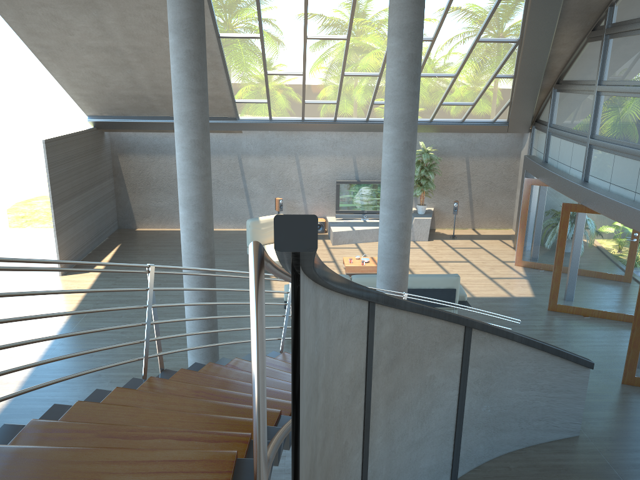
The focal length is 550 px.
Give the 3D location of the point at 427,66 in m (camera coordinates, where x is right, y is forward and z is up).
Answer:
(2.10, 10.78, 3.37)

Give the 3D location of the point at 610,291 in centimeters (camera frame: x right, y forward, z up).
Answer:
(499, 951, -88)

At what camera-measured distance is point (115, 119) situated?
1292cm

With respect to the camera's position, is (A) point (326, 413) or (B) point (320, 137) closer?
(A) point (326, 413)

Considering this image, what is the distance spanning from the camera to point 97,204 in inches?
528

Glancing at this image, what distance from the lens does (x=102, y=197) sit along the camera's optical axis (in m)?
13.7

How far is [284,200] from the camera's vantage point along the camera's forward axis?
48.9 ft

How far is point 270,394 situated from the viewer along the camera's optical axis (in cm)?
352

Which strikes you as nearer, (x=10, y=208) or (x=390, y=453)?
(x=390, y=453)

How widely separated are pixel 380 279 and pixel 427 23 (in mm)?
5103

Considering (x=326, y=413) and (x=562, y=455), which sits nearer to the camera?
(x=326, y=413)

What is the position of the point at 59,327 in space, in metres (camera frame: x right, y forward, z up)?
(-4.24, 9.04, -1.42)

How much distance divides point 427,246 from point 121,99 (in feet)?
25.8

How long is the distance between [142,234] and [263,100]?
198 inches

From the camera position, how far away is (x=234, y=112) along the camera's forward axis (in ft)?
42.1

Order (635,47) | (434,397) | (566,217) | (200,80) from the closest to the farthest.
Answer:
1. (434,397)
2. (200,80)
3. (635,47)
4. (566,217)

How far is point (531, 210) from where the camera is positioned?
1193 cm

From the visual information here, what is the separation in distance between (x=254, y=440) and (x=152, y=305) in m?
2.15

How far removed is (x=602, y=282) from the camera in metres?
9.51

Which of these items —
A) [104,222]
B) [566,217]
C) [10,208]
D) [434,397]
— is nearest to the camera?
[434,397]

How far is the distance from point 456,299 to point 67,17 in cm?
794

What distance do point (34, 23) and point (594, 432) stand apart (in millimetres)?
10418

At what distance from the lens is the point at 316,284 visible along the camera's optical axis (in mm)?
2398
